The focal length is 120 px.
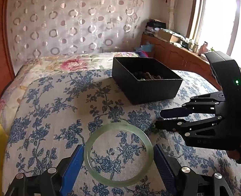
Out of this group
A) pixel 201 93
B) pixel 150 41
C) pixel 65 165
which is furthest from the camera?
pixel 150 41

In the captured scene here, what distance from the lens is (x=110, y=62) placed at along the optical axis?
1.185 metres

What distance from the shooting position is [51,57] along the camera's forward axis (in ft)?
3.815

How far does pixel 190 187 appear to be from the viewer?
0.155 feet

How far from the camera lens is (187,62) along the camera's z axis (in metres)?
1.369

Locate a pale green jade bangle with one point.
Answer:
(118, 155)

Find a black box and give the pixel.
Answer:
(145,80)

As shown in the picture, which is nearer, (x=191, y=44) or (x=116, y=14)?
(x=191, y=44)

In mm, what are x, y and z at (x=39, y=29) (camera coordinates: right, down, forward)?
(-1241, -1150, 1362)

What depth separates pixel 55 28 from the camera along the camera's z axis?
148.3cm

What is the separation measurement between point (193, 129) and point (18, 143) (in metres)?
0.271

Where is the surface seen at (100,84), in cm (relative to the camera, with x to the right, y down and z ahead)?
(-4.8, -3.4, 29.1)

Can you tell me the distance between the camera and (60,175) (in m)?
0.060

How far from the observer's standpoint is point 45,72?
90.6 cm

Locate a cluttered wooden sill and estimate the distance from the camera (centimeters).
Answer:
(178, 44), 153.7 centimeters

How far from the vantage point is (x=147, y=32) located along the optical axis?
6.688 feet

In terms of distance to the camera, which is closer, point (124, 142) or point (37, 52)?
point (124, 142)

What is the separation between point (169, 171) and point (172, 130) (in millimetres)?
110

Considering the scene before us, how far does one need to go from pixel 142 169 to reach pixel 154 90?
0.165 meters

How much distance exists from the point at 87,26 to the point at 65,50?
545 millimetres
